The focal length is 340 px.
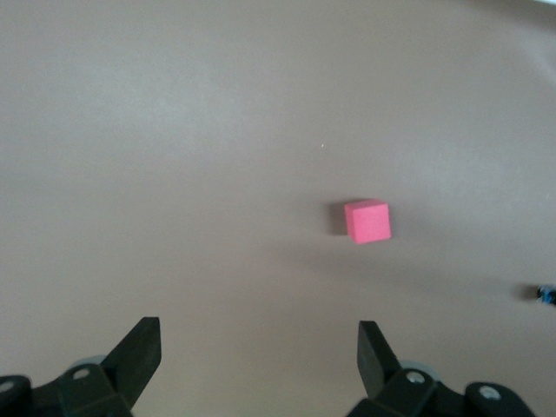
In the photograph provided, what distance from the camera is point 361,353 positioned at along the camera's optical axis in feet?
0.482

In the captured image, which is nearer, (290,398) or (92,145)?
(92,145)

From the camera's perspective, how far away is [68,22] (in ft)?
1.799

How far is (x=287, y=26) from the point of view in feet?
1.835

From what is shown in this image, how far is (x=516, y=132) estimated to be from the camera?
0.600m

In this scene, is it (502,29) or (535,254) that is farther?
(535,254)

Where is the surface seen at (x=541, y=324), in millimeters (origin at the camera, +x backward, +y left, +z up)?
(-667, -521, -224)

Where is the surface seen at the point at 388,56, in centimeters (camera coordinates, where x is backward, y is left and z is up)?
(-57.2, -18.5, 26.6)

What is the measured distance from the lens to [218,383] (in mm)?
667

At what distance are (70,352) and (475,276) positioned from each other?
31.35 inches

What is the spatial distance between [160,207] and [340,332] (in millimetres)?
416

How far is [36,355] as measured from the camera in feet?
2.114

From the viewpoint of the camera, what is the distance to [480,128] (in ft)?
1.958

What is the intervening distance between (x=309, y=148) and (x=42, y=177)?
1.558ft

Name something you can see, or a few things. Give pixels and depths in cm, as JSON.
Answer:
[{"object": "red cube", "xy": [367, 221], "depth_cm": 55.8}]

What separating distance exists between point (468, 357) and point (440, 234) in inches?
10.63

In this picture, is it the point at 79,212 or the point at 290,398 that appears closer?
the point at 79,212

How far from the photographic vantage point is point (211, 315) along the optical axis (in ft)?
2.107
